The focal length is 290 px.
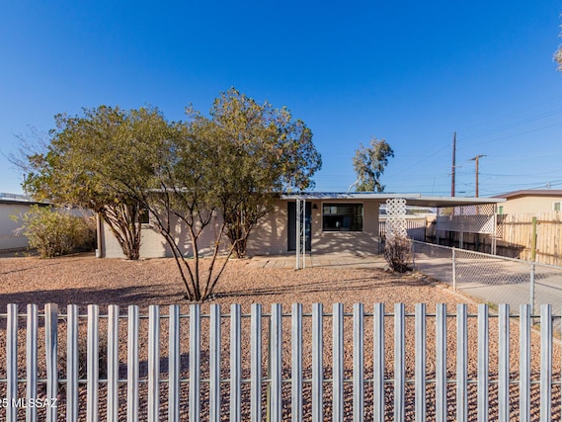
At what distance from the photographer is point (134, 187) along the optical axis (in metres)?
4.63

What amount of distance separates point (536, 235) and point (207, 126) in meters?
10.4

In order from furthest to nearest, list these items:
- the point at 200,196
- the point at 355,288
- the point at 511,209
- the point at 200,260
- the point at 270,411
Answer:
the point at 511,209, the point at 200,260, the point at 355,288, the point at 200,196, the point at 270,411

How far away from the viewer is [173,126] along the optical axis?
15.3 ft

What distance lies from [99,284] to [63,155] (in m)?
4.17

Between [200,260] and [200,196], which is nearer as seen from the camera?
[200,196]

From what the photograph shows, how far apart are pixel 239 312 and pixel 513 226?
1220 cm

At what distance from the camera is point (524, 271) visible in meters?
7.89

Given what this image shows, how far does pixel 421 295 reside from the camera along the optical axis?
17.7 ft

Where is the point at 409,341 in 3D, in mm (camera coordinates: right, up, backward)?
(1577, -1595, -3467)

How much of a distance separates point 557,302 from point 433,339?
3367mm

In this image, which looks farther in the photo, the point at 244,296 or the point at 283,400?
the point at 244,296

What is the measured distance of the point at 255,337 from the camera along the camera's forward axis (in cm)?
201

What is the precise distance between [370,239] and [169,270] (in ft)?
23.5

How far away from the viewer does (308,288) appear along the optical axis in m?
6.07

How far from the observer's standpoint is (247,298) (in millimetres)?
5313

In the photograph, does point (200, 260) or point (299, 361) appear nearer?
point (299, 361)

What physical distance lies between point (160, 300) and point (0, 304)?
263cm

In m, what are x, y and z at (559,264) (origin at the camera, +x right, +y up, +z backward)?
(7.97, -1.52, -7.97)

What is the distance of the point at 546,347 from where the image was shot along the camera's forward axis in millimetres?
1929

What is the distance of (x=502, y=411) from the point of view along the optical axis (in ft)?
6.30

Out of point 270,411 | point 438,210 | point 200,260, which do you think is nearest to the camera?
point 270,411

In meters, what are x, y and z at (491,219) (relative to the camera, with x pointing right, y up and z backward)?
(7.78, -0.32, -10.36)
